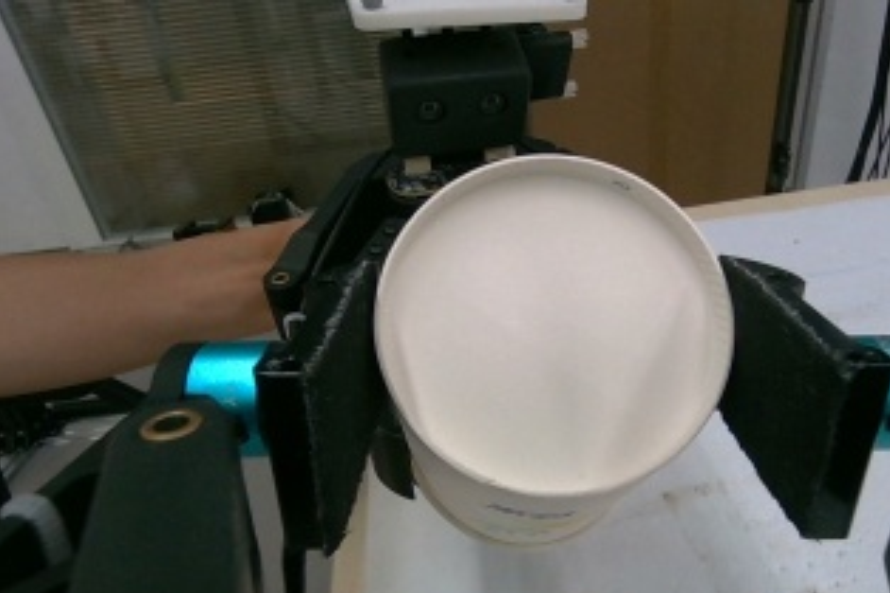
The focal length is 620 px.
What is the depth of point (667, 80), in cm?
175.1
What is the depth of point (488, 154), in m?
0.203
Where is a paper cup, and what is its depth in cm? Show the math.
Location: (554, 310)
Edges: (392, 394), (724, 286)
Apparent span = √((724 - 392)² + (394 - 286)²) = 349 px
Real span ≈ 5.6 cm
Distance = focal length · real span / apparent span = 620 · 5.6 / 349 = 9.9 cm
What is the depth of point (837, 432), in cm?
7.6
